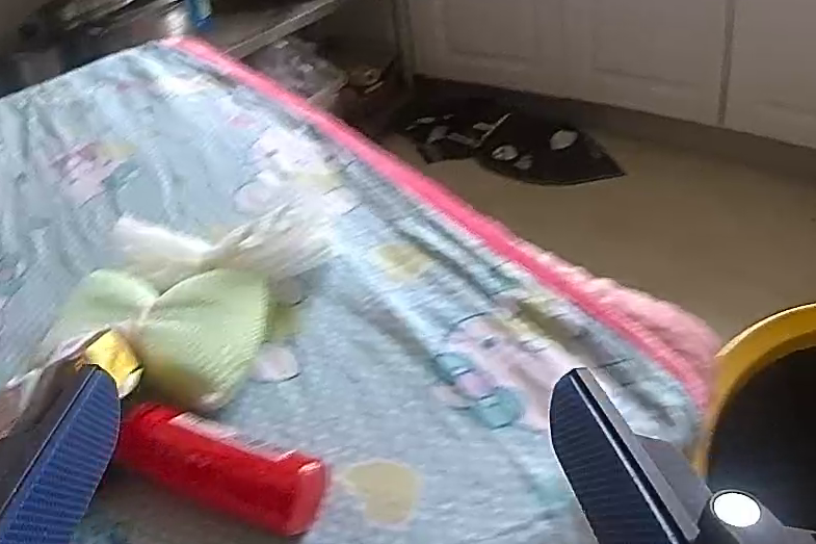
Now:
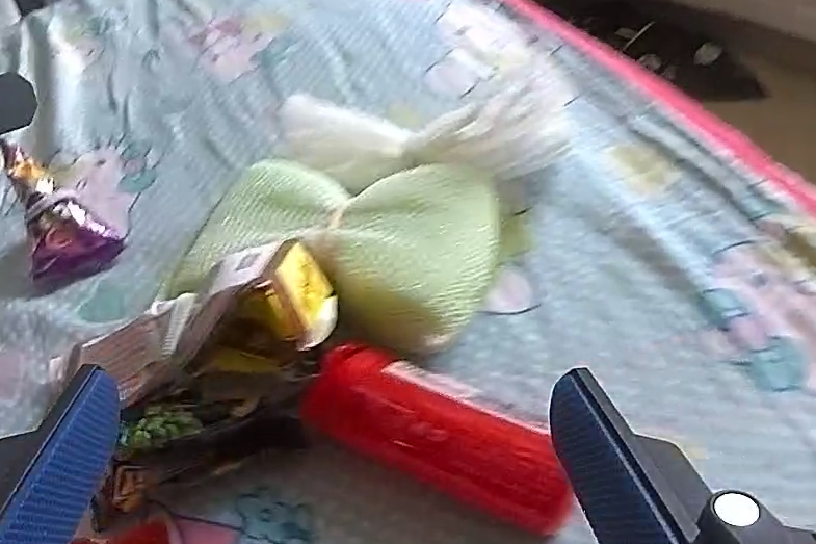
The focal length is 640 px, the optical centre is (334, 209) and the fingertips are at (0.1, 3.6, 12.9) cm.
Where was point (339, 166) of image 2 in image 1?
[155, 273]
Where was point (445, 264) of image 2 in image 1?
[216, 344]
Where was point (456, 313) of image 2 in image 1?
[223, 379]
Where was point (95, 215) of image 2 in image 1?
out of view
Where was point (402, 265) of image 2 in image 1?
[186, 345]
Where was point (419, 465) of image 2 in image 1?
[194, 486]
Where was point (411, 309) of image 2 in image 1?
[190, 376]
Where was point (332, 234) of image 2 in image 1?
[140, 324]
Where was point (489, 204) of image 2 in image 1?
[259, 299]
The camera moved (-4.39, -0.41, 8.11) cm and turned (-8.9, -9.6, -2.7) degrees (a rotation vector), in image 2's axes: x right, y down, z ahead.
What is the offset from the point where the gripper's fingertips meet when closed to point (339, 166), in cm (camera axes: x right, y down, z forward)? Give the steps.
Same point in image 1: (155, 273)
Lens distortion: too large to triangulate
Depth by eye ≈ 28.9 cm
Right of the camera = (x − centre x) × depth / focal length = (339 − 334) × 28.9 / 640 = 0.2 cm
Down from the camera = (y − centre y) × depth / focal length = (166 − 209) × 28.9 / 640 = -1.9 cm
From the fingertips = (right, down, depth) − fingertips = (0.2, -1.9, 28.9) − (0.1, 3.6, 12.9) = (0.1, -5.5, 16.0) cm
Would closing now pinch that exact spot? no
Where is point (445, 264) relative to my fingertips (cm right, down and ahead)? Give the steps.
Same point in image 1: (216, 344)
Lens distortion: small
Corrected for the turn = (216, 344) rotated by (8.9, 9.6, 2.7) degrees = (322, 238)
Parallax in x = 322 − 445 = -123 px
Pixels from centre = 322 − 334 = -12 px
Depth = (focal length × move right − pixels from centre × move ahead) / parallax = (640 × (-4.39) − (-12) × 8.11) / (-123) = (-2809.6 − (-97.32)) / (-123) = -2712.28 / (-123) = 22.1 cm
Right of the camera = (x − centre x) × depth / focal length = (445 − 334) × 22.1 / 640 = 3.8 cm
Down from the camera = (y − centre y) × depth / focal length = (264 − 209) × 22.1 / 640 = 1.9 cm
From the fingertips = (right, down, depth) − fingertips = (3.8, 1.9, 22.1) − (0.1, 3.6, 12.9) = (3.7, -1.7, 9.2) cm
Would closing now pinch that exact spot? no
